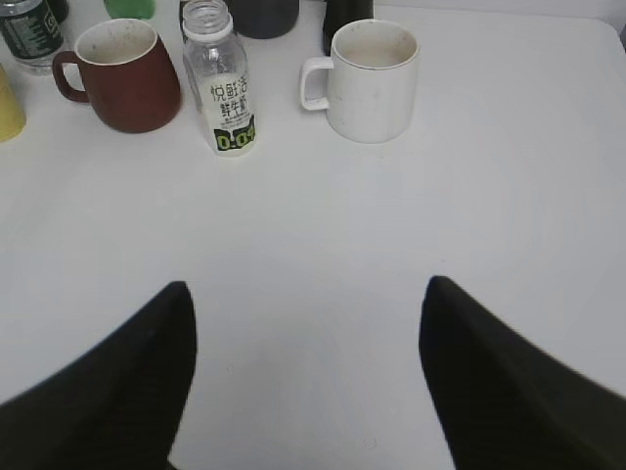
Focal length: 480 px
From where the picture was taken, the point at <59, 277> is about 392 mm away.
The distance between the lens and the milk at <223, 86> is 404 mm.
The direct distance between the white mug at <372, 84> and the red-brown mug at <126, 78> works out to 223 mm.
